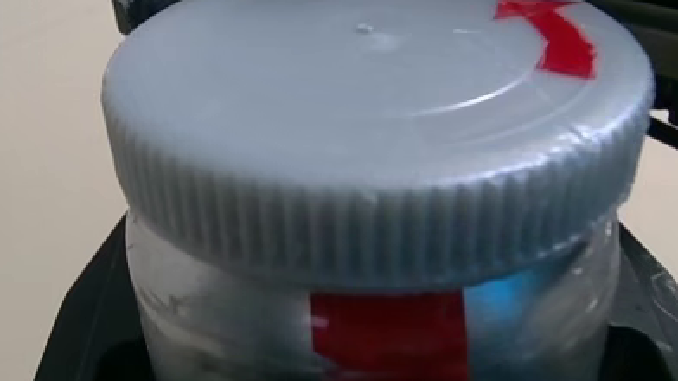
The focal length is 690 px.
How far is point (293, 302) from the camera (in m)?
0.07
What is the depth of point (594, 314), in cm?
7.7
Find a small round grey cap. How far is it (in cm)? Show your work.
Location: (376, 125)
Edge pixels: (108, 127), (646, 127)
Apparent size = 646 − 108 = 538 px
Physical size ≈ 5.4 cm
Distance from the camera = focal length × physical size ÷ apparent size = 690 × 5.4 ÷ 538 = 6.9 cm
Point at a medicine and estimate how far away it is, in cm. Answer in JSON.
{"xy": [376, 160], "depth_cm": 5.9}
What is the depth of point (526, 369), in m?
0.07
